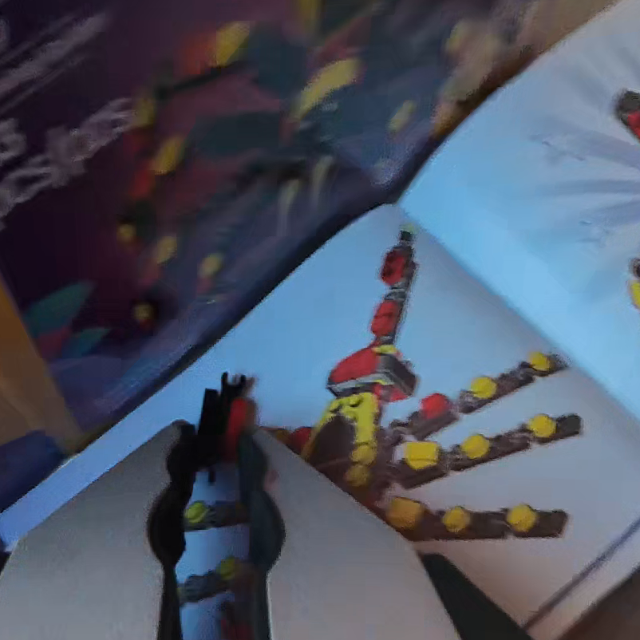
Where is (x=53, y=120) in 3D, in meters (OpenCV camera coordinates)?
(-0.034, -0.024, 0.085)

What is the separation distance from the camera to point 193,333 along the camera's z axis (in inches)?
6.24

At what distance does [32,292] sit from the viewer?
10.2cm

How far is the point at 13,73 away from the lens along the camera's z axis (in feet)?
0.25

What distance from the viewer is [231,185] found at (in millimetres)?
129

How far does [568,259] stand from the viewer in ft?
0.59

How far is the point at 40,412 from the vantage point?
12.7cm

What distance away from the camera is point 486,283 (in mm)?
183

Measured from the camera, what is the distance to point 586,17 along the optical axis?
0.773ft

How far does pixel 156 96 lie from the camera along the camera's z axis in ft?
0.32

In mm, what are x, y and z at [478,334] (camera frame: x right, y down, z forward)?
(36, 6, 167)

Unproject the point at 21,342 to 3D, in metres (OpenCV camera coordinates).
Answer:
(-0.052, 0.004, 0.107)
